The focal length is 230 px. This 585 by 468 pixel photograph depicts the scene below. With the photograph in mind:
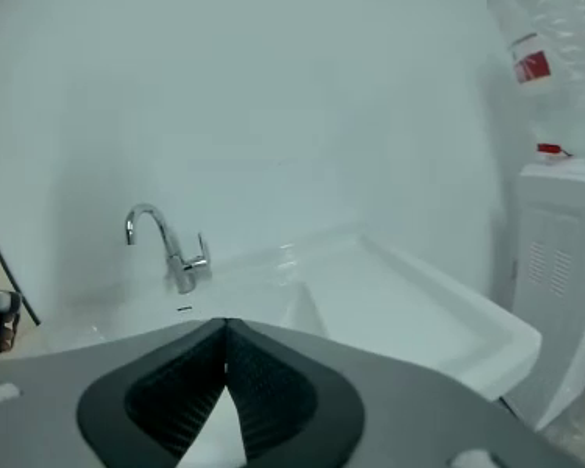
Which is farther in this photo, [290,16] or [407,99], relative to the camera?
[407,99]

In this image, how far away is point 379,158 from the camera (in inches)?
25.06

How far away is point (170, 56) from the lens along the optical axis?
0.473 metres

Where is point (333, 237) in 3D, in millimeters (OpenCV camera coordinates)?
(112, 11, 670)

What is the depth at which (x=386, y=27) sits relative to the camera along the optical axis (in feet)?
1.772

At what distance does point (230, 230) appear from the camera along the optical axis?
24.68 inches

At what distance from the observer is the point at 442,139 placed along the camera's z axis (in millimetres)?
651

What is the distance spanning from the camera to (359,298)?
45.7cm

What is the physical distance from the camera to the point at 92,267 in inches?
23.41

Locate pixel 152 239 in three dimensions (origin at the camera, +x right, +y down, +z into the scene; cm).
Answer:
(-39.9, 2.4, 60.1)

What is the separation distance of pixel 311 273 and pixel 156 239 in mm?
437

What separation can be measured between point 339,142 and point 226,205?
1.127 ft

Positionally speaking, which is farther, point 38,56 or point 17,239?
point 17,239

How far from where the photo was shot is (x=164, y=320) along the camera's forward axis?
50.3 centimetres

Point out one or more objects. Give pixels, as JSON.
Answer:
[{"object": "water cooler", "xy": [573, 248]}, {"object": "sink", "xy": [425, 300]}]

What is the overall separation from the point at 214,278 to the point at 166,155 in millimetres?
367

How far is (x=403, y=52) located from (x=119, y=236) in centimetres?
100.7
